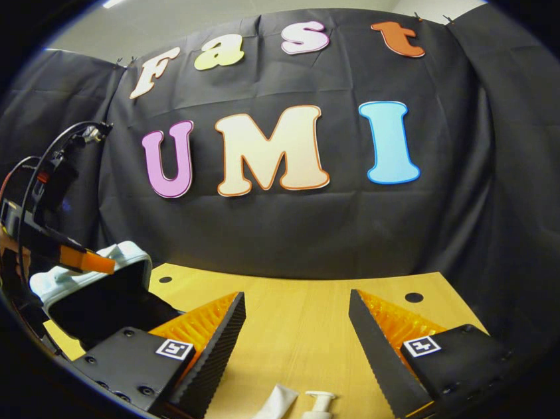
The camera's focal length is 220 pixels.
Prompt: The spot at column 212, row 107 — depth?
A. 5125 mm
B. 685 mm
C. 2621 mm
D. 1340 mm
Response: B.

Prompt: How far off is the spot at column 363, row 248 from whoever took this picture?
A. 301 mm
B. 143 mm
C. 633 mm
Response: C.

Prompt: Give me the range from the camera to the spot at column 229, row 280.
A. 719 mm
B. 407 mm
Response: A.

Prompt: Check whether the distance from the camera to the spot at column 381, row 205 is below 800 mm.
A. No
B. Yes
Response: B.

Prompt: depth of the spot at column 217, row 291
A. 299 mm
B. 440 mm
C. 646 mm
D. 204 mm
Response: C.

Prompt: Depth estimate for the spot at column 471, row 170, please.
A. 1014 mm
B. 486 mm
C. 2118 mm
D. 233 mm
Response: B.

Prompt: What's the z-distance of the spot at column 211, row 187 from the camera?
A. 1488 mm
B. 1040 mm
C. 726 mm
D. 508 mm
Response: C.

